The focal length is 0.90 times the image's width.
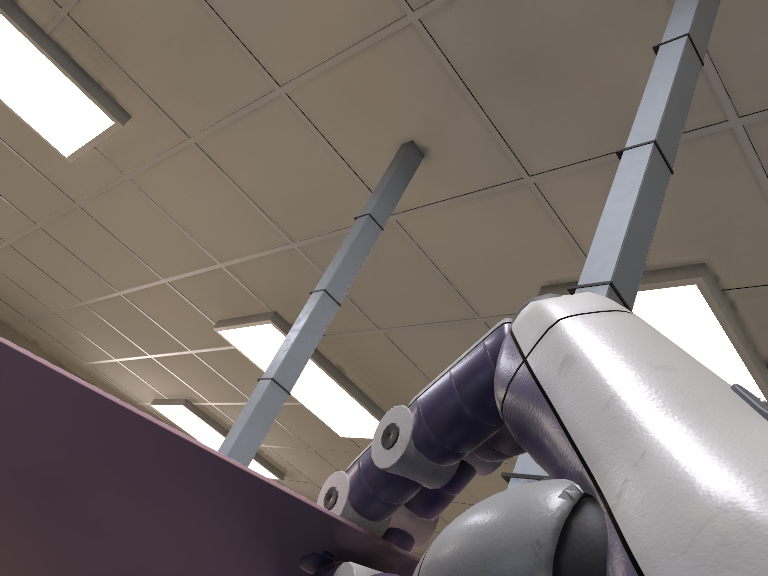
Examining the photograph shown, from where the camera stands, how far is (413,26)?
1924mm

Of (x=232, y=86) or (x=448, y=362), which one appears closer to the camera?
(x=232, y=86)

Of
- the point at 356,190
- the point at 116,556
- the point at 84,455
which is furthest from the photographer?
the point at 356,190

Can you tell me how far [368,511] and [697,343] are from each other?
245.1cm

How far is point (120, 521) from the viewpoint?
0.177 meters

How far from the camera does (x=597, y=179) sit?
207.6 centimetres

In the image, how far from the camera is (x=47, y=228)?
4101 millimetres

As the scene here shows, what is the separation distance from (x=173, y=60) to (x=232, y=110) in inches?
10.22

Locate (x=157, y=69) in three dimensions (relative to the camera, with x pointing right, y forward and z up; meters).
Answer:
(-0.826, 2.531, 0.796)

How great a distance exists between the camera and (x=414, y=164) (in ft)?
7.399

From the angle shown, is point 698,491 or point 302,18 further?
point 302,18

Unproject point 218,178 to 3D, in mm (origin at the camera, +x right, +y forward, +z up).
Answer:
(-697, 2924, 461)

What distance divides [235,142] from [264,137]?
16.2 centimetres

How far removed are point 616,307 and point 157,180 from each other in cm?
323.6

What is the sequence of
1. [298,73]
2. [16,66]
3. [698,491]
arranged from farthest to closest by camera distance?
[16,66], [298,73], [698,491]

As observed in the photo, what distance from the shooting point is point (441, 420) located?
15.3cm

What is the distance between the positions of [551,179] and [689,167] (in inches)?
15.85

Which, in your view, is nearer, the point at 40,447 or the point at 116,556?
the point at 40,447

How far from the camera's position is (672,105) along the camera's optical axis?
3.861 feet

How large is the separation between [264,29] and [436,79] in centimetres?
57.5

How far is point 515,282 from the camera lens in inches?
103.65

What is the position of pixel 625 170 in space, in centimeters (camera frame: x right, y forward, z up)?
(38.5, 110.6, 18.7)

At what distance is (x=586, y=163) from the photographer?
204.3cm
